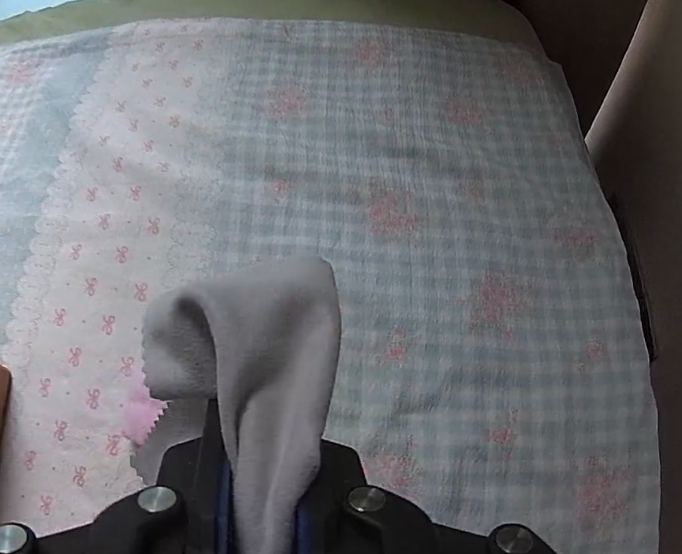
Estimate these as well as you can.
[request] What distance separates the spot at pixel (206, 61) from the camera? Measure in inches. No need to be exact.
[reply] About 19 in.
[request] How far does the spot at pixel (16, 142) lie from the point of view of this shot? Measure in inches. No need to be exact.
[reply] It's 17 in away.
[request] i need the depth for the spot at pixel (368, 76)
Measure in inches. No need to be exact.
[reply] About 19 in from the camera.
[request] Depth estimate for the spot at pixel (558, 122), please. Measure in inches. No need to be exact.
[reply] I'd say 18 in.
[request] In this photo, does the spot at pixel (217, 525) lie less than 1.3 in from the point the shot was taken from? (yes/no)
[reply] No
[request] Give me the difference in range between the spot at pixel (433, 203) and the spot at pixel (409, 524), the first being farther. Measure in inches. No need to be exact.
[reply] by 13 in
